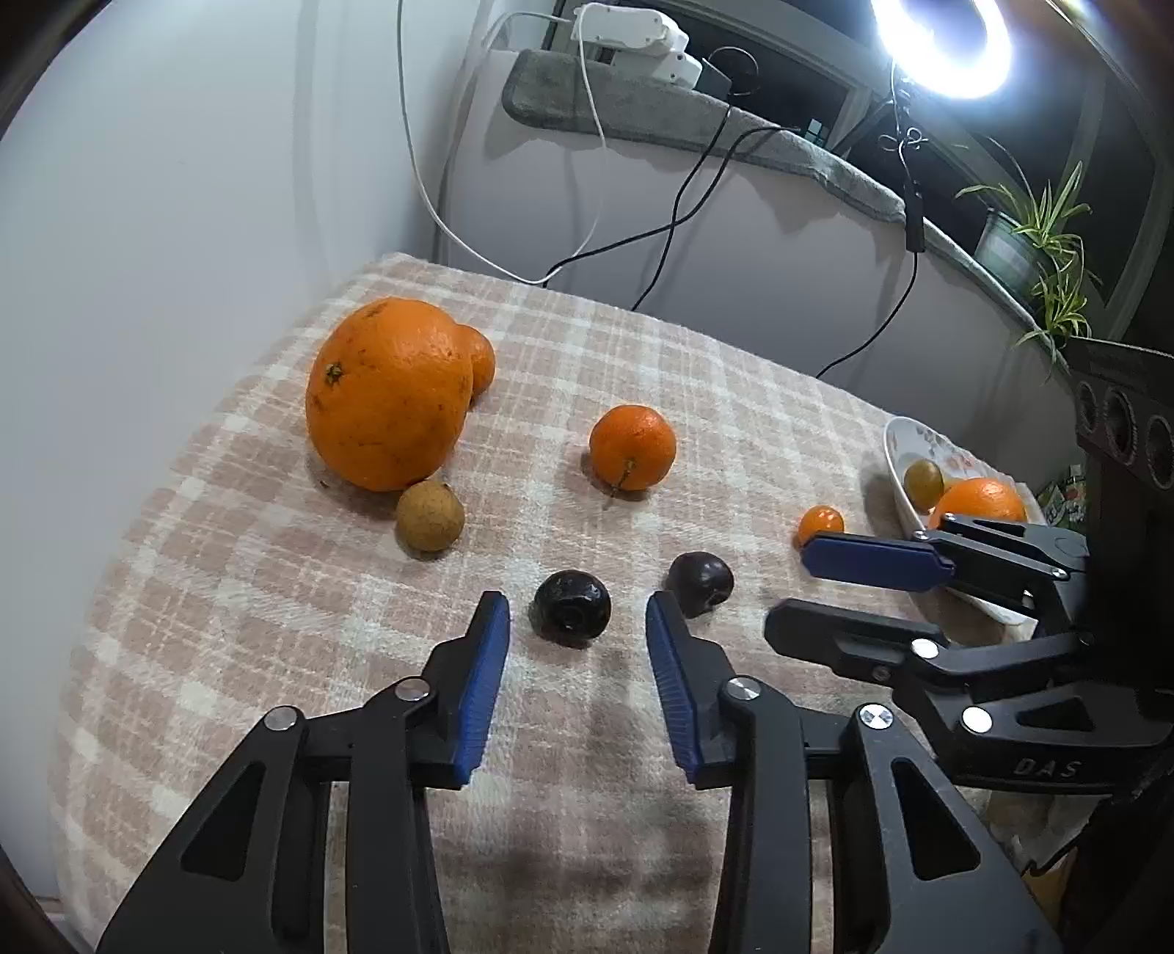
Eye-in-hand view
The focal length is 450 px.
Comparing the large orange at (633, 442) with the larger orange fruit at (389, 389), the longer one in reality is the larger orange fruit.
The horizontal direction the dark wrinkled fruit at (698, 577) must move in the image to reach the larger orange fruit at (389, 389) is left.
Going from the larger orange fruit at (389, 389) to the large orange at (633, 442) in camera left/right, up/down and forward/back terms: 83 mm right, 13 mm down and 52 mm forward.
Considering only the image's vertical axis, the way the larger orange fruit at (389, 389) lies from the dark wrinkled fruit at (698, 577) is up.
